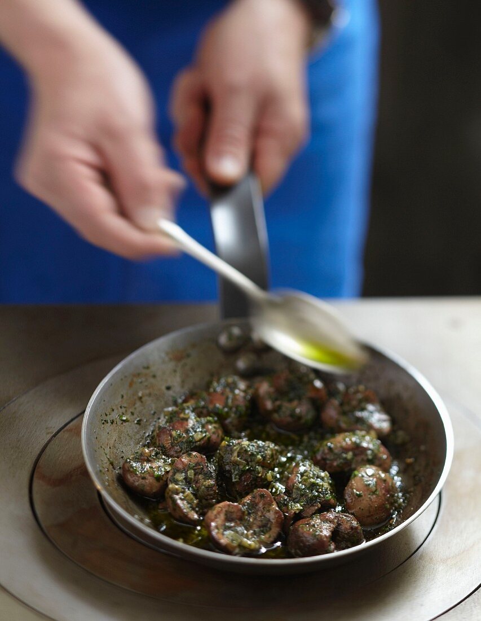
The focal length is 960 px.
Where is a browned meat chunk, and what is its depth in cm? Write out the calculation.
Position in the image: (245, 523)
Opposite edges: (209, 534), (281, 512)
Apparent span = sqrt((281 - 209)^2 + (534 - 512)^2) = 75 px
Actual span: about 3.6 cm
Distance = focal length * actual span / apparent span = 960 * 3.6 / 75 = 46.1 cm
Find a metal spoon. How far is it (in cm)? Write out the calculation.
Position in the image: (284, 315)
Opposite edges: (158, 223), (357, 367)
Apparent span = sqrt((357 - 158)^2 + (367 - 223)^2) = 246 px
Actual span: about 15.2 cm
Distance = focal length * actual span / apparent span = 960 * 15.2 / 246 = 59.3 cm
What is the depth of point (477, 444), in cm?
55.2
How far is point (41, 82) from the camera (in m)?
0.65
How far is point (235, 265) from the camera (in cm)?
61.3
